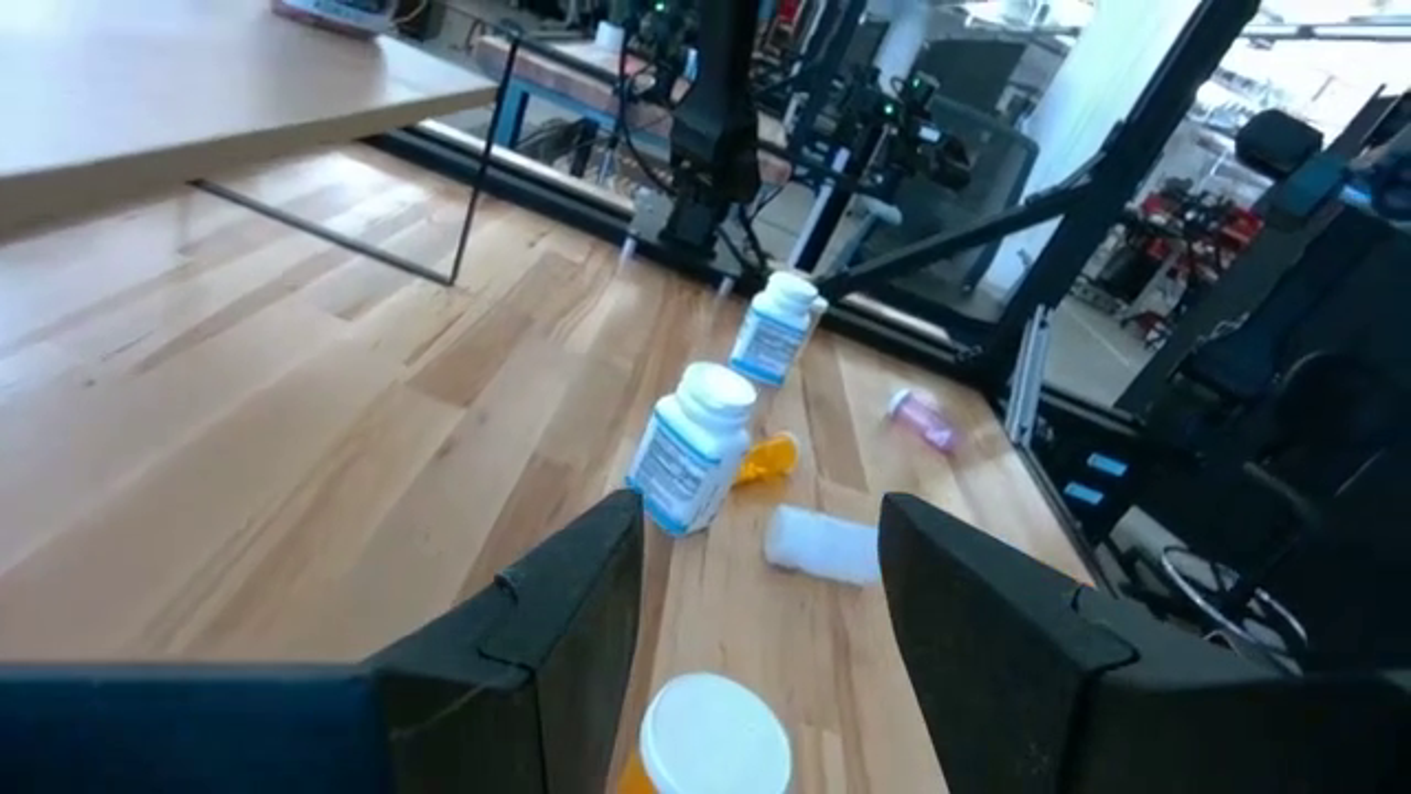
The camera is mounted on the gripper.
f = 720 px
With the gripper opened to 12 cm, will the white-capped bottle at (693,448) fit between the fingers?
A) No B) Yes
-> B)
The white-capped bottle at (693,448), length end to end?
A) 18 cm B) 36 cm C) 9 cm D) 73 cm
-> C)
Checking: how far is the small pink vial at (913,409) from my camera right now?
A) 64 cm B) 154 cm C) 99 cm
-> A)
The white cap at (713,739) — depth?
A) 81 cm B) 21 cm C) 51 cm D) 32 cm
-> B)
